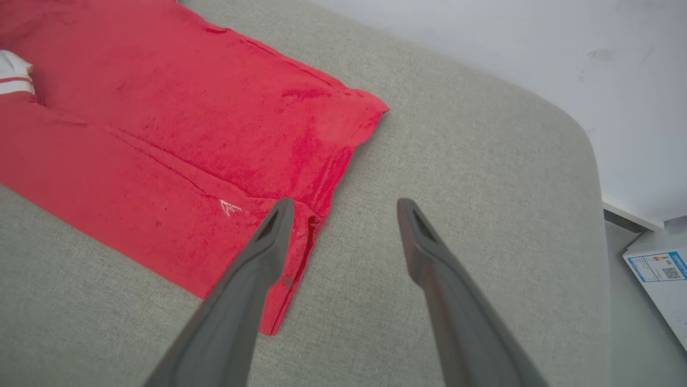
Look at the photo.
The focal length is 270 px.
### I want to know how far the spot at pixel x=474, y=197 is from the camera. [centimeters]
approximately 25.9 cm

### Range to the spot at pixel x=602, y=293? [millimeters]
approximately 251 mm

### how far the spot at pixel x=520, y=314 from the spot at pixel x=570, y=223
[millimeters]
approximately 126 mm

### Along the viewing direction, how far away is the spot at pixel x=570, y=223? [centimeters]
approximately 27.4 cm

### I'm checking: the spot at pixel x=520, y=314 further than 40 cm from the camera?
no

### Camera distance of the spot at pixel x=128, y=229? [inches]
approximately 7.8 in

